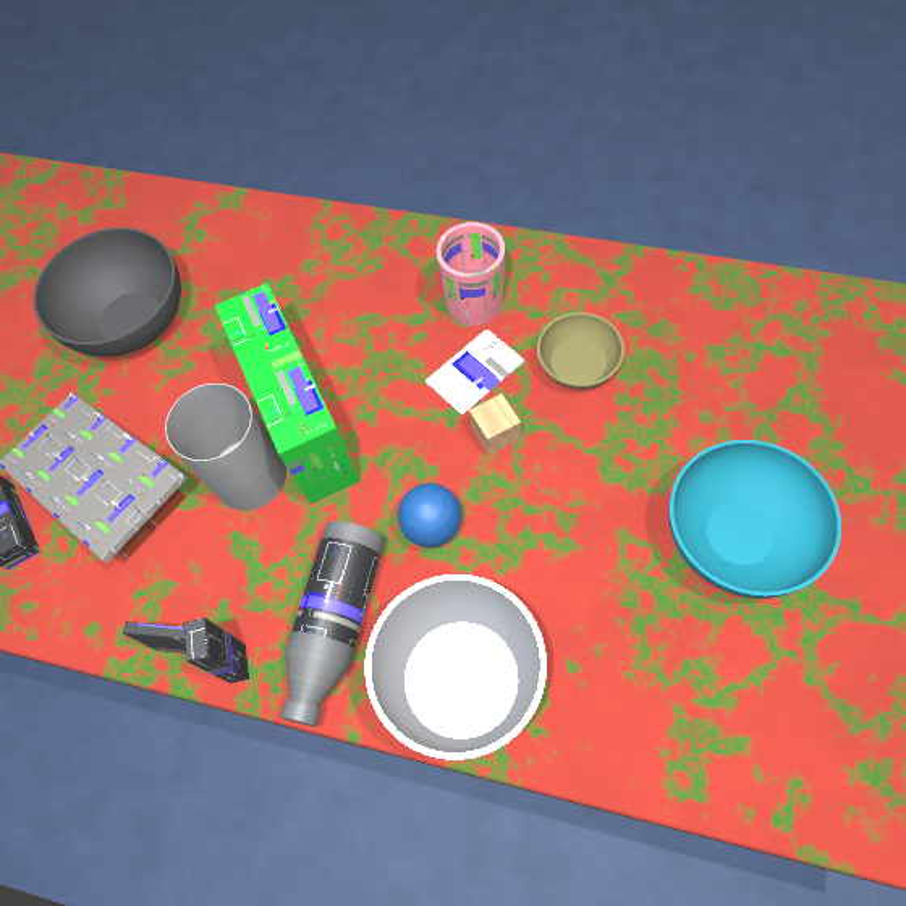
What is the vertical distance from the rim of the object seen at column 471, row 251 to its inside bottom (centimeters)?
~8.2 cm.
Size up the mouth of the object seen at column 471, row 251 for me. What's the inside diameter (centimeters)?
~5.6 cm.
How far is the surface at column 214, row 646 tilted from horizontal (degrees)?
~89°.
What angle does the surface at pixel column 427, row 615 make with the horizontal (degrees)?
~73°.
